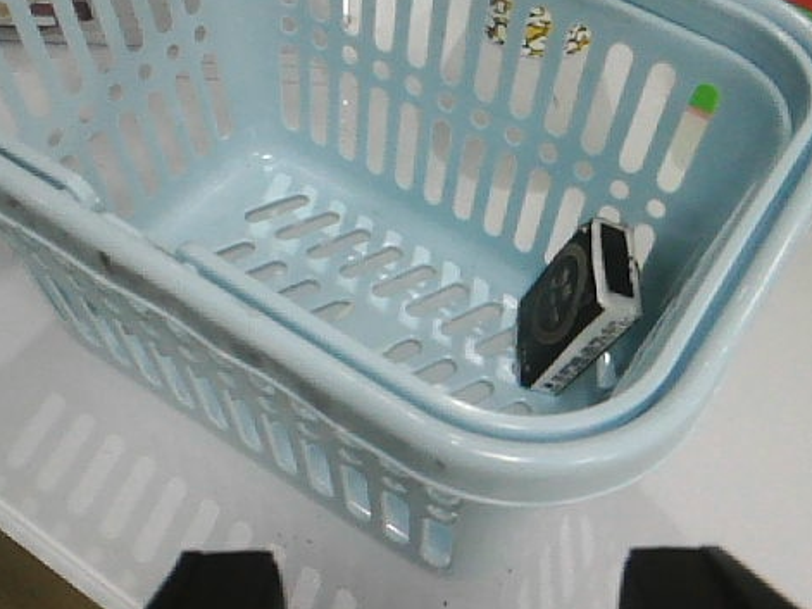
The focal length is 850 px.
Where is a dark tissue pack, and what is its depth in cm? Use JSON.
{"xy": [581, 304], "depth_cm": 37.6}
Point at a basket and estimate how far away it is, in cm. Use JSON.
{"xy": [290, 200], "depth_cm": 48.5}
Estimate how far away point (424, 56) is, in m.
0.412
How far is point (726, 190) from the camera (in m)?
0.345
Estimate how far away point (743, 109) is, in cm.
32.6
